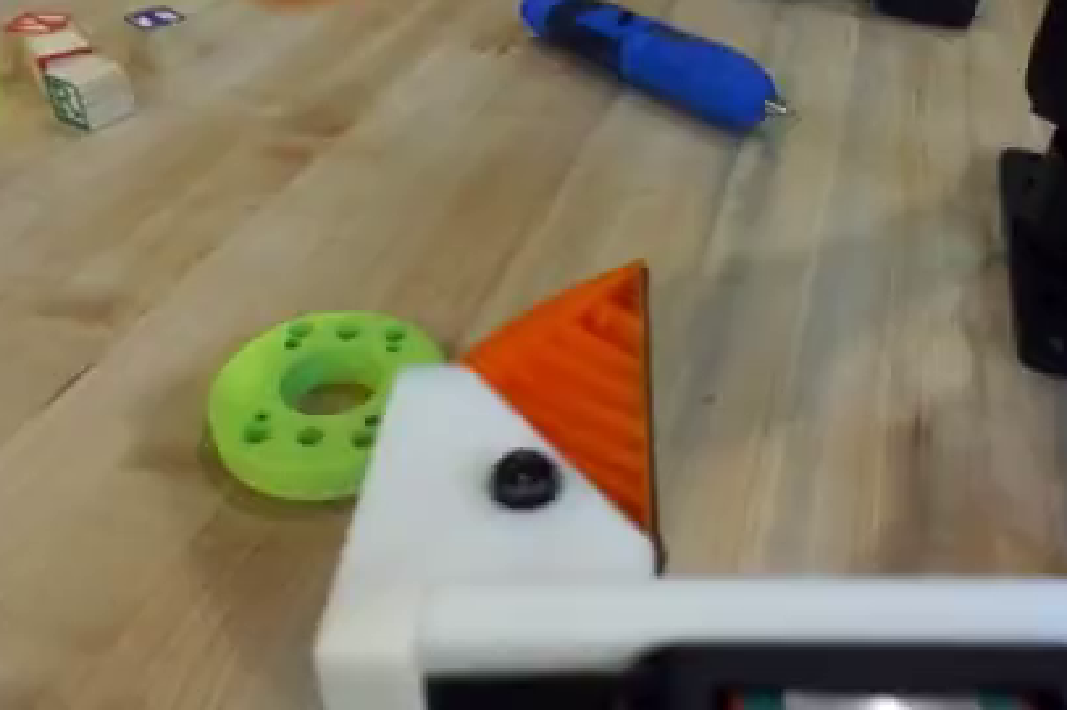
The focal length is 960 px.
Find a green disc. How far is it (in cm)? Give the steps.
Location: (300, 393)
Opposite edges: (252, 488), (363, 313)
Size in pixels = √((363 − 252)² + (488 − 313)²) = 207 px
True size ≈ 8.4 cm
Distance = focal length × true size ÷ size in pixels = 960 × 8.4 ÷ 207 = 39.0 cm
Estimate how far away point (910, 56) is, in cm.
71.7
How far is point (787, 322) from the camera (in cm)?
45.1
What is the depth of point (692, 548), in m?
0.34
